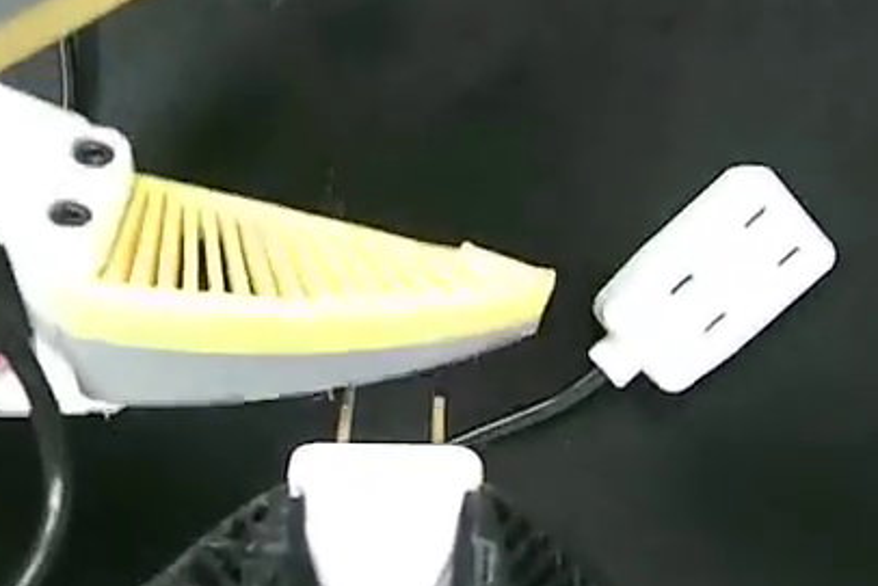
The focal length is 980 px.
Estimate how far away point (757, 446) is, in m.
0.252
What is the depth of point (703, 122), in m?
0.234
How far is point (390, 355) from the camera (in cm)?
14.1
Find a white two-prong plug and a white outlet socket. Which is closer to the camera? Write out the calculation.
White two-prong plug: pixel (381, 507), depth ≈ 13.2 cm
White outlet socket: pixel (719, 275), depth ≈ 22.3 cm
Comparison: 13.2 < 22.3
Closer to the camera: white two-prong plug
